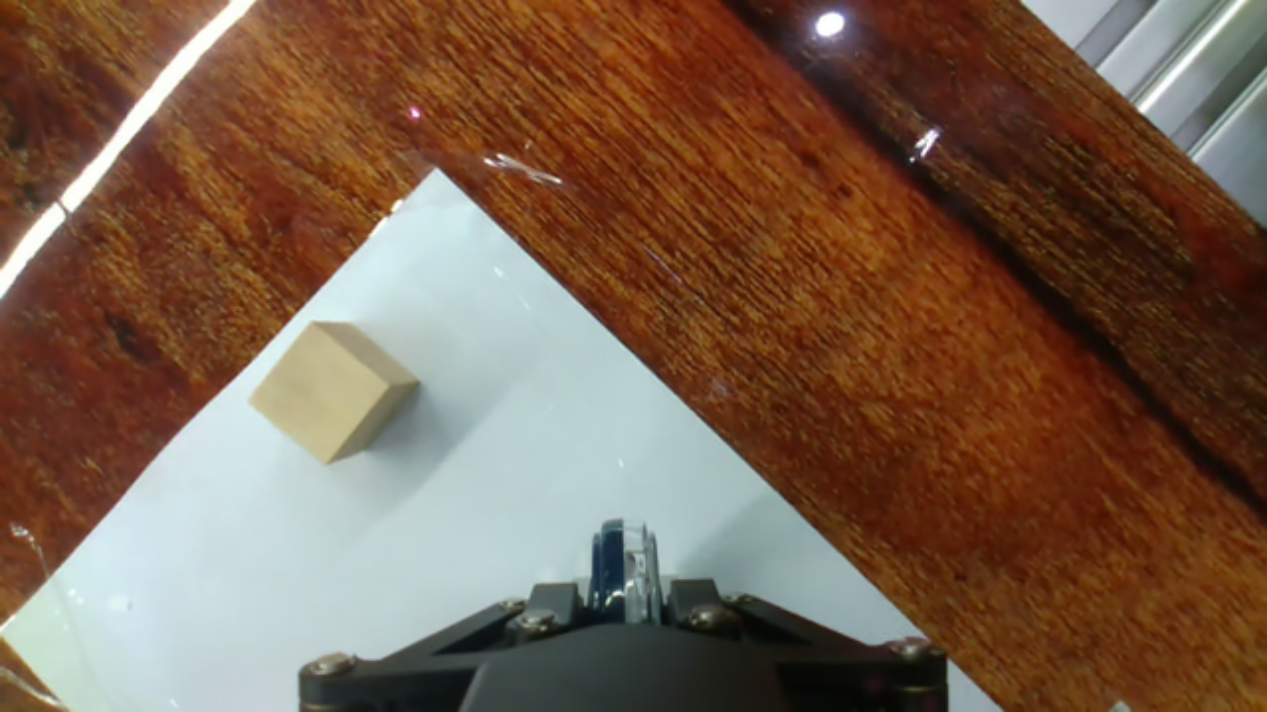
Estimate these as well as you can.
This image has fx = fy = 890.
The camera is 284 millimetres above the work surface.
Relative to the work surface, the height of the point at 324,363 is 31 millimetres.
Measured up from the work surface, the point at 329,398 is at 30 millimetres.
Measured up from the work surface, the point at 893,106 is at 0 millimetres.
